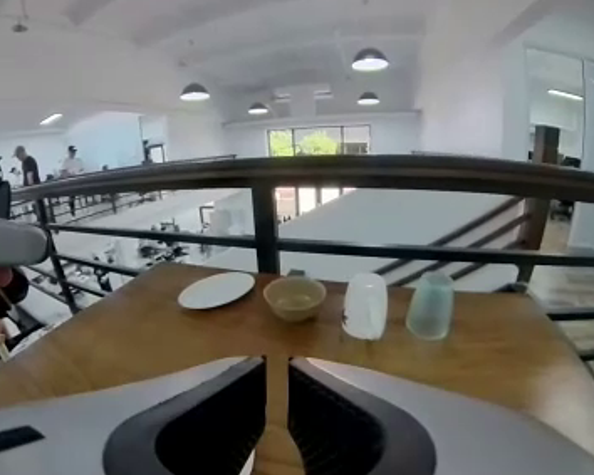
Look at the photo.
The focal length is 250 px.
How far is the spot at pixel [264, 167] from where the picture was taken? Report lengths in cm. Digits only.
61.0
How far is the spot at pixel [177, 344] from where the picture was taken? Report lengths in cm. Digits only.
39.8
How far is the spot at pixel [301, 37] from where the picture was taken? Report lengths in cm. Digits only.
358.2
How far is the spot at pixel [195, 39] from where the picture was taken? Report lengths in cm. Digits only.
332.3
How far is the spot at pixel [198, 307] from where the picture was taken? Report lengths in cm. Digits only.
48.4
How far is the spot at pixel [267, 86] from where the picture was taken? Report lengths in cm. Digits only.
505.1
